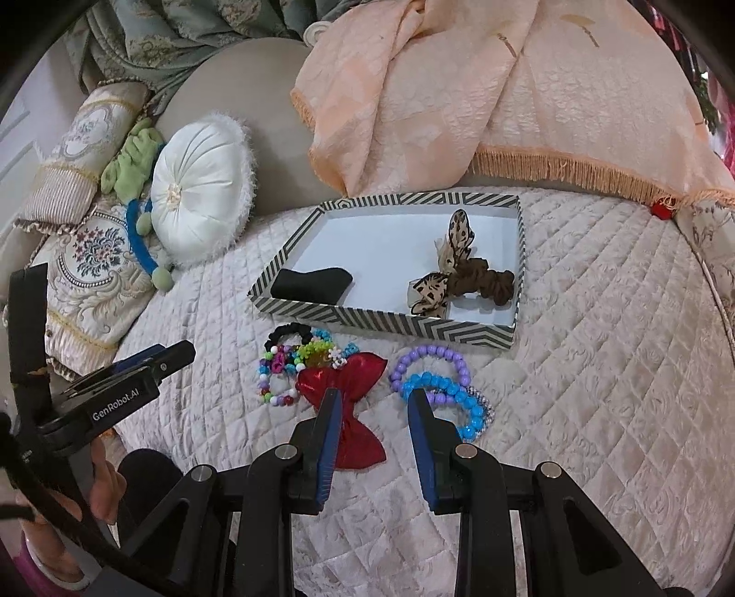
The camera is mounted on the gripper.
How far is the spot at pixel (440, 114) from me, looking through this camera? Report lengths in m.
around 0.345 m
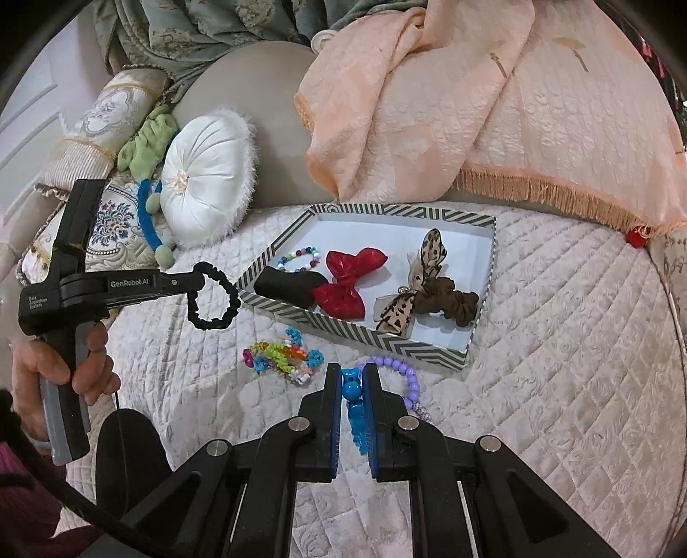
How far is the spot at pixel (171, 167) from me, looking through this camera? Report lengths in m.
around 0.562 m
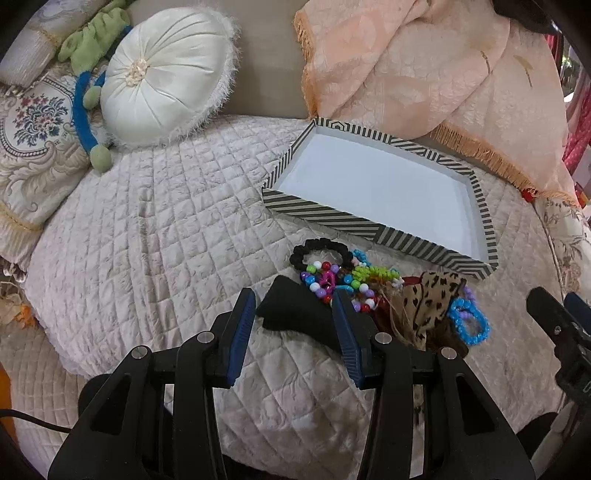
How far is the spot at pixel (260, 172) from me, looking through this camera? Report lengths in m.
around 0.349 m
